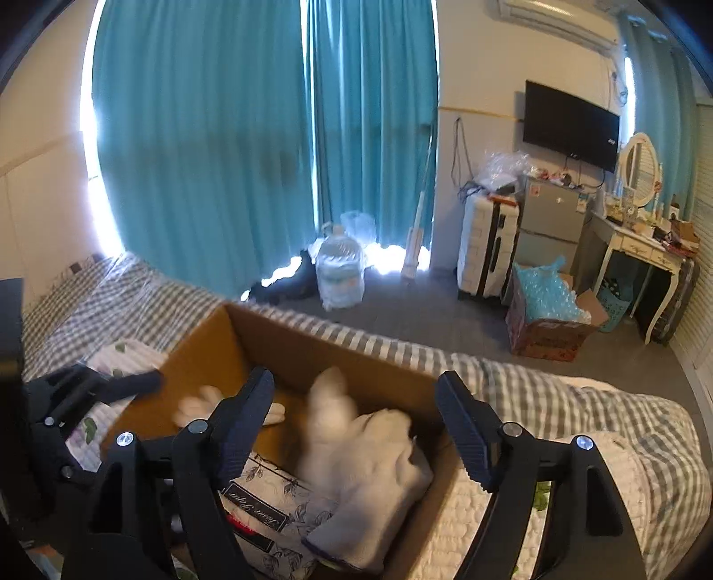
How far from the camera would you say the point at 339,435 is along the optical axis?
0.648 feet

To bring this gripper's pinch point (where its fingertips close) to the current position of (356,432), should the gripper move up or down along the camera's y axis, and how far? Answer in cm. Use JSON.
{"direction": "down", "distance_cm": 6.5}

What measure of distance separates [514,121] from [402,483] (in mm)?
1905

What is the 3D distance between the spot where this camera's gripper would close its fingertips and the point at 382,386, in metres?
0.075

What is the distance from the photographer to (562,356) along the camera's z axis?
110.4cm

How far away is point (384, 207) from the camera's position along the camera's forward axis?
1.919 meters

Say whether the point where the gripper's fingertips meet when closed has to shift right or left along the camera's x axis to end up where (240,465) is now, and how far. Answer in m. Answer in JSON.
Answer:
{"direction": "left", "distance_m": 0.037}

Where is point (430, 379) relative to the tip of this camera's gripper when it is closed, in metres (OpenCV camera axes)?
(0.049, 0.017, 0.045)

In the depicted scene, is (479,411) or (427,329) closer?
(479,411)

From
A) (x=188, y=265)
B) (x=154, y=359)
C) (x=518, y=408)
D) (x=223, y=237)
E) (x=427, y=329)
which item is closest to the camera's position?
(x=518, y=408)

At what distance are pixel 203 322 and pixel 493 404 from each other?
30.9cm

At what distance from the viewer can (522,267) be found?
4.091 feet

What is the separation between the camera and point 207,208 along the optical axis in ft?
3.740

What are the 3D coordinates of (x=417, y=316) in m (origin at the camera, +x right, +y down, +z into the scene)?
(0.348, 0.094, 1.532)

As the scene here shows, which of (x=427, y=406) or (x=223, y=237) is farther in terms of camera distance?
(x=223, y=237)

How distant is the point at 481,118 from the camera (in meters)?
1.331

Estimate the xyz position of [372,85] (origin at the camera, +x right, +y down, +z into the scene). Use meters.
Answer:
(0.115, -1.485, 1.488)

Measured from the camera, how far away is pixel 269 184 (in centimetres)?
151.5

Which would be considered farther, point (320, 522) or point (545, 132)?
point (545, 132)

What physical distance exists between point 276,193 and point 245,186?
0.286 m

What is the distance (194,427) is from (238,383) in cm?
22.2

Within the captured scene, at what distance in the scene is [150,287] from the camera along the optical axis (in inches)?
18.35

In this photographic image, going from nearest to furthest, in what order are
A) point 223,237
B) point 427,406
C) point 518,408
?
point 427,406, point 518,408, point 223,237

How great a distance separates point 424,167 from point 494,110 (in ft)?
2.143

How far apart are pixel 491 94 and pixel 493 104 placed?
68 millimetres

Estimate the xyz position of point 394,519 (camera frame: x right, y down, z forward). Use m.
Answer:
(0.025, 0.140, 0.133)

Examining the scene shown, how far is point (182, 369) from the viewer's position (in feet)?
0.638
